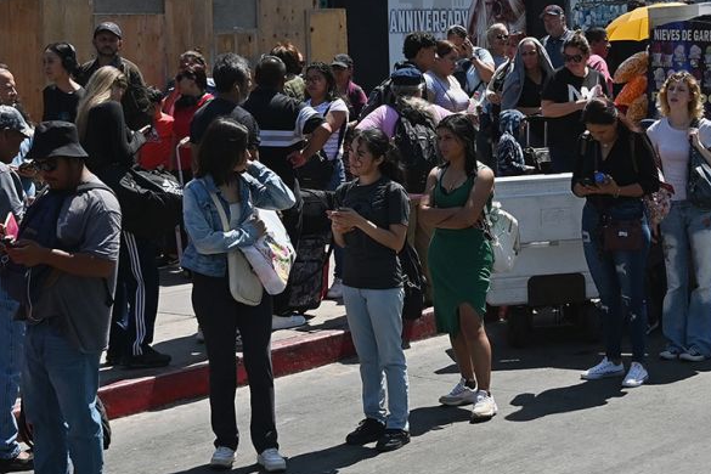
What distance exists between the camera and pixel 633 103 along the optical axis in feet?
40.5

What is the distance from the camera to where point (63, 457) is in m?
7.73

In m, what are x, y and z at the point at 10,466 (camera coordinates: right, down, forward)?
(-1.80, 1.20, 8.70)

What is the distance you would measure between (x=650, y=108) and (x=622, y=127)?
9.83 ft

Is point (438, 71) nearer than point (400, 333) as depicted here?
No

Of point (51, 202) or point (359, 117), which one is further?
point (359, 117)

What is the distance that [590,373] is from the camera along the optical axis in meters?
10.1

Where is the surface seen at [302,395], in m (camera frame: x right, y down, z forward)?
(-0.33, 0.99, 10.29)

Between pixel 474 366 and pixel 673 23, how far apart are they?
434 centimetres

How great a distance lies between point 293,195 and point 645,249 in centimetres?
249

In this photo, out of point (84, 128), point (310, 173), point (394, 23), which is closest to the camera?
point (84, 128)

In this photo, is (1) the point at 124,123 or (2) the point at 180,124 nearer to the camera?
(1) the point at 124,123

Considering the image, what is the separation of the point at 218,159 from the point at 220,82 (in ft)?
7.82

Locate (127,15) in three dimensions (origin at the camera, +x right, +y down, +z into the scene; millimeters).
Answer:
(-2182, -2122, 15796)

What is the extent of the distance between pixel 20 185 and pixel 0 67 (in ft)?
6.97

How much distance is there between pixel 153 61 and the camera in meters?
15.9

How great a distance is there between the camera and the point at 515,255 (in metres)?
10.3

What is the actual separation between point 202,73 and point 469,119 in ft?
11.6

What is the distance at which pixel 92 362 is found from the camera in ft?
24.8

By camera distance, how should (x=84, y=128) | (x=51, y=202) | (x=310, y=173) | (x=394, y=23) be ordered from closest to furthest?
(x=51, y=202), (x=84, y=128), (x=310, y=173), (x=394, y=23)

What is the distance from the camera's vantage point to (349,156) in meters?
8.73

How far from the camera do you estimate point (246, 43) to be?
667 inches

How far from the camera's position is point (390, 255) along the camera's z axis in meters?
8.73
